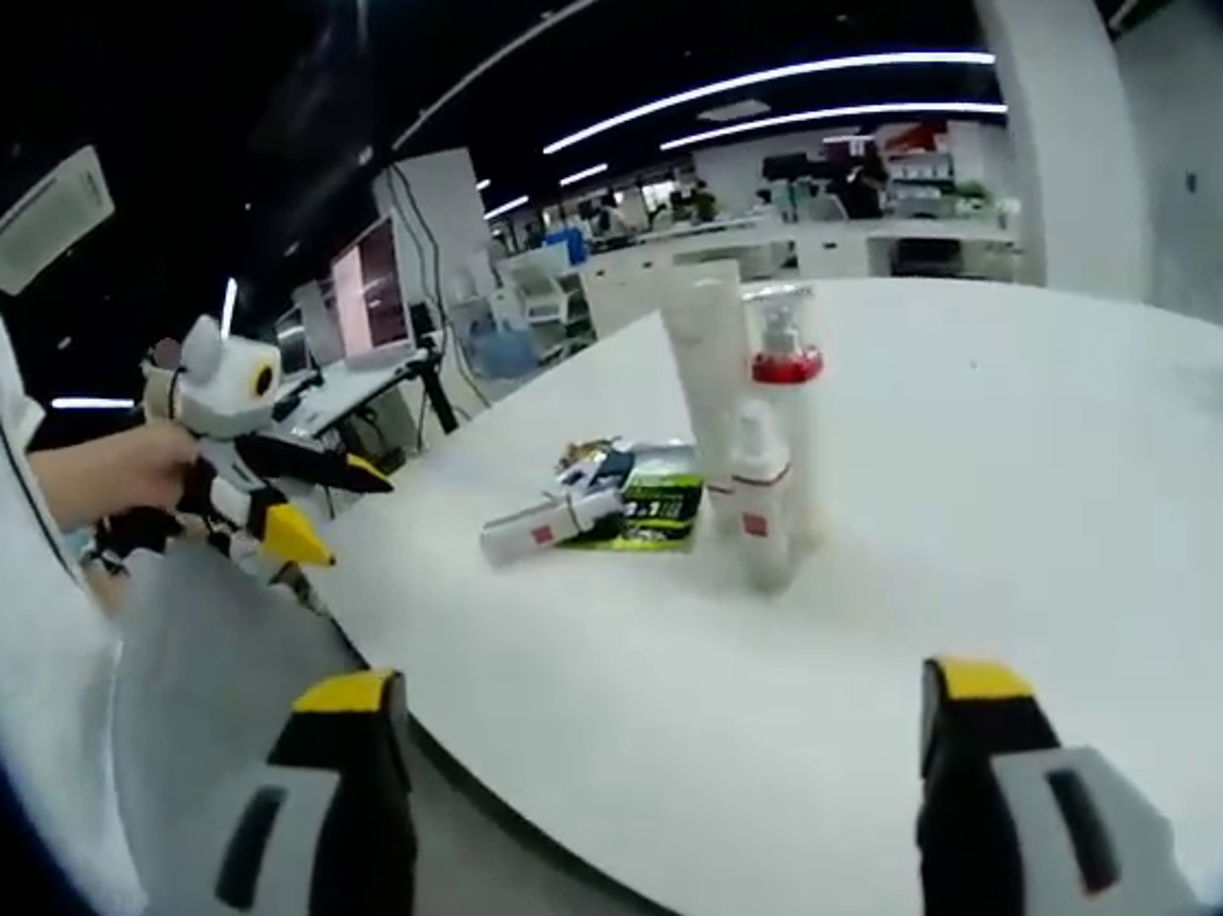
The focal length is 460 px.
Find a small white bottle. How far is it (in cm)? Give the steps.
Position in the image: (761, 463)
Endpoints: (735, 495), (787, 494)
Size in pixels = sqrt((787 - 735)^2 + (495 - 494)^2) = 52 px
Actual size: about 2.8 cm
Distance = focal length * actual size / size in pixels = 460 * 2.8 / 52 = 24.8 cm
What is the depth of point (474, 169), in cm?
432.4
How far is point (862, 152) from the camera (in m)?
3.602
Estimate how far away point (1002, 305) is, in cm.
64.9
